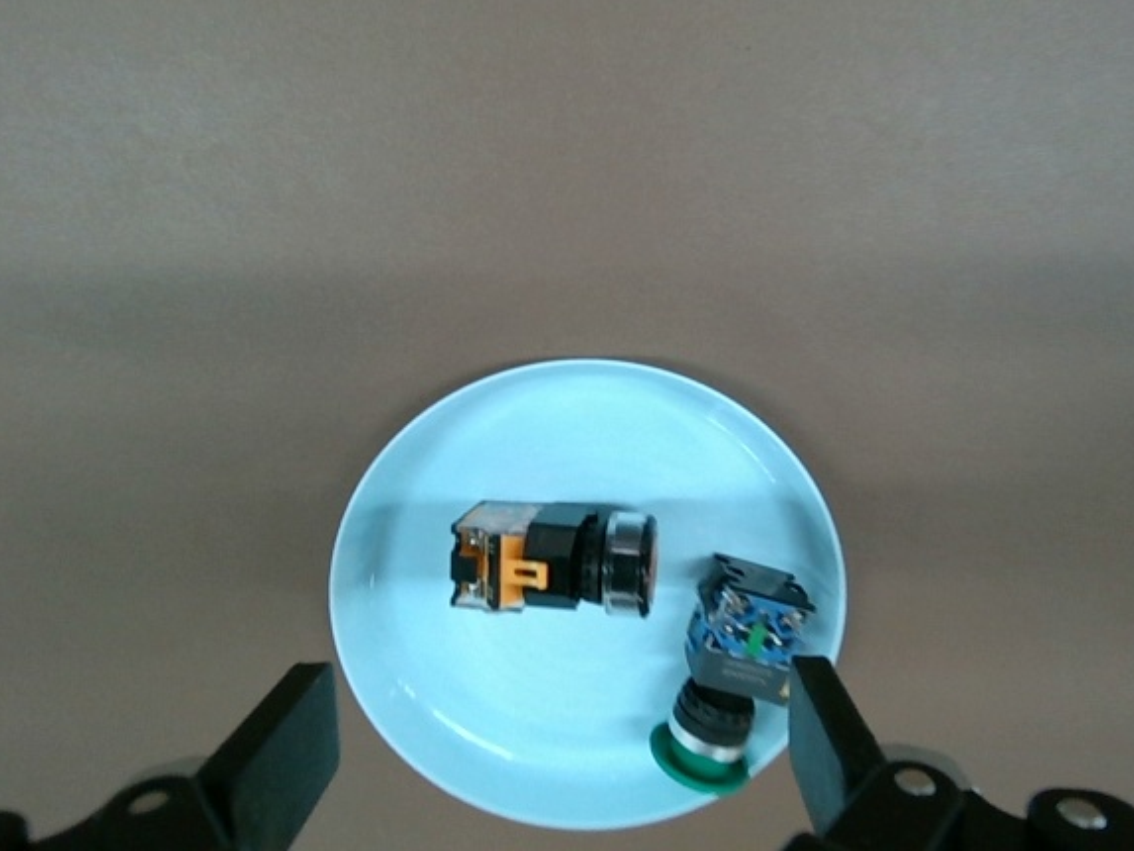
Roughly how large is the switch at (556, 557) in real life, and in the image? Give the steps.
True size ~ 6.7 cm
Edge pixels: (452, 553), (656, 561)
Size in the image = sqrt((656 - 452)**2 + (561 - 553)**2) = 204 px
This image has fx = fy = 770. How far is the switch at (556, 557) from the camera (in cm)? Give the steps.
Distance from the camera = focal length * true size / size in the image = 770 * 6.7 / 204 = 25.3 cm
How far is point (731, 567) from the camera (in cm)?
27.9
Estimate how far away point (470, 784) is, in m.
0.29
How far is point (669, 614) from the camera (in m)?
0.29
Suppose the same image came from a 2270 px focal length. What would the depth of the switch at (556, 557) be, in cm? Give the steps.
Distance from the camera = focal length * true size / size in the image = 2270 * 6.7 / 204 = 74.6 cm
